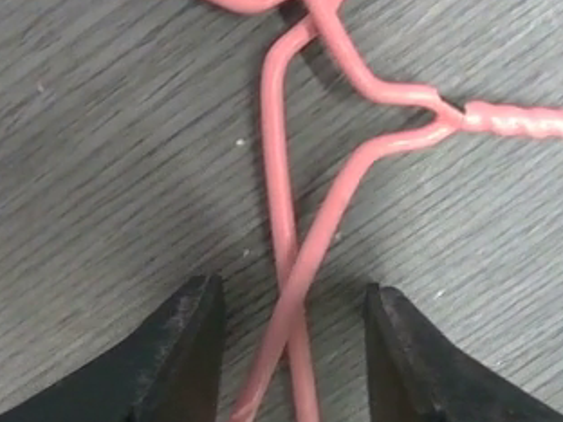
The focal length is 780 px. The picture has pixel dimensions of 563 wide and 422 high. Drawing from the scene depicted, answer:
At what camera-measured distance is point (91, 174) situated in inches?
5.81

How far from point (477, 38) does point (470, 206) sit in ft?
0.105

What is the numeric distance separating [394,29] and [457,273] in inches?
1.92

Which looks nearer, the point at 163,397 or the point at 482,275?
the point at 163,397

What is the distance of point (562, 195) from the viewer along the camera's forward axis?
151 millimetres

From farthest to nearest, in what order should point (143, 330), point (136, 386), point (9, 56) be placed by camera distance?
point (9, 56) → point (143, 330) → point (136, 386)

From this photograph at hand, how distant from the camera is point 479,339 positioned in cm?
15.6

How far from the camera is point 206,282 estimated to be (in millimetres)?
144

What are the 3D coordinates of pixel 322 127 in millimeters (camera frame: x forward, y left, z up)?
(147, -8, 16)

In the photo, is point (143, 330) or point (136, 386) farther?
point (143, 330)

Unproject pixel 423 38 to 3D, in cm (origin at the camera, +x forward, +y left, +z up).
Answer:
(14.4, -2.6, 3.2)

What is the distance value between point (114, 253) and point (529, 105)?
84 millimetres

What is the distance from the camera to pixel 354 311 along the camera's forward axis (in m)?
0.154

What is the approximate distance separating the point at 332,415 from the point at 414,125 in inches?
2.39

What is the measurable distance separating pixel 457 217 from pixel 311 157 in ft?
0.101

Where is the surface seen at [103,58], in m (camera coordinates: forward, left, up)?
(0.144, 0.032, 0.028)

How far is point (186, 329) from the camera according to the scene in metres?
0.115

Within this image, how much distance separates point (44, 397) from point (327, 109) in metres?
0.078

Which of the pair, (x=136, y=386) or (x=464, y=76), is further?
(x=464, y=76)

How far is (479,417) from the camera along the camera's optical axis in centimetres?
8.1

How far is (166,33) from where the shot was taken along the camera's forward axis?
0.469 feet

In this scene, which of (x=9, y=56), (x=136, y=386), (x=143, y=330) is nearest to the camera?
(x=136, y=386)

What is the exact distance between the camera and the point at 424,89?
0.143 metres
